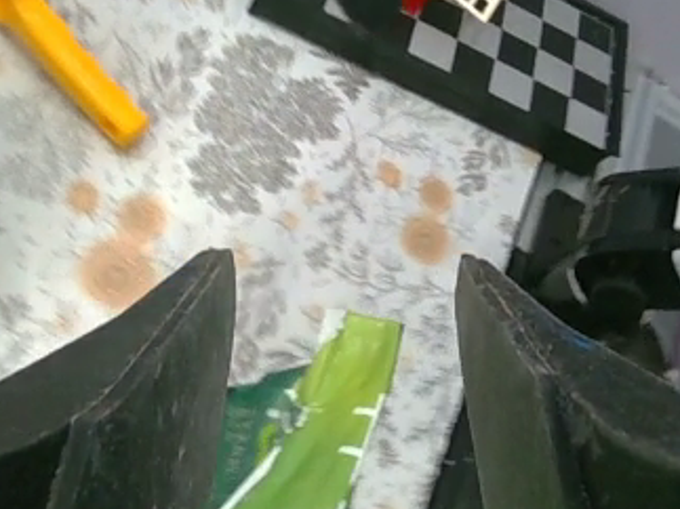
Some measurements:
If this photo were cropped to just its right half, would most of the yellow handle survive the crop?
no

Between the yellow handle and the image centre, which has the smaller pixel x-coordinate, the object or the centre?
the object

